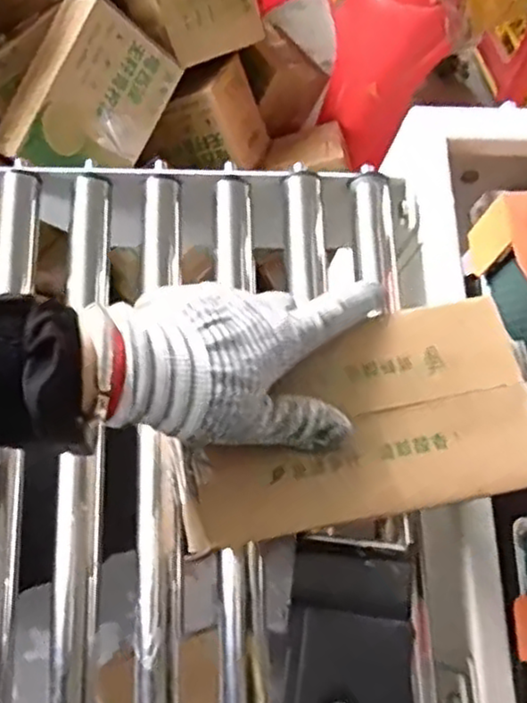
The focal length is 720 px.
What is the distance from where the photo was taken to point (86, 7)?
0.702m

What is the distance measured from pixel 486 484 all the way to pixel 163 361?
17.2 cm

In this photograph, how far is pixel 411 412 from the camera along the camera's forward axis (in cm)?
37.2

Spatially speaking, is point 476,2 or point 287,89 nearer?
point 476,2

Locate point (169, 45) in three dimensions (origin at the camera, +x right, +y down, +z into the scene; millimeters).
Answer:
(-103, -326, 772)

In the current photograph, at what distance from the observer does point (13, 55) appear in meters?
0.748

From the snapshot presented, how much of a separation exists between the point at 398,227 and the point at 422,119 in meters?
0.083

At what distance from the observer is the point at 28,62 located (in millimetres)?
747

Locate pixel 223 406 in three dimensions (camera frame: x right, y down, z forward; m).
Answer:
(-0.019, 0.025, 0.319)

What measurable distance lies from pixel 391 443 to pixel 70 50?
1.767 ft

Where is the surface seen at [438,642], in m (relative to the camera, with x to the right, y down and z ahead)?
(0.112, 0.191, 0.475)

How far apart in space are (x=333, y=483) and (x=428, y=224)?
27.9 centimetres

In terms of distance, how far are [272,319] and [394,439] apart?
0.088 metres

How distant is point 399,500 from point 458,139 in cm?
33.6

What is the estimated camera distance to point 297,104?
92.9 centimetres

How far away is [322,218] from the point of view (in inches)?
22.26

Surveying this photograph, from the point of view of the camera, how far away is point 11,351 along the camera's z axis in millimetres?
290

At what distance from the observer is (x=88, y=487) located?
45.5 cm

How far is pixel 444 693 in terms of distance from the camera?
46.3cm
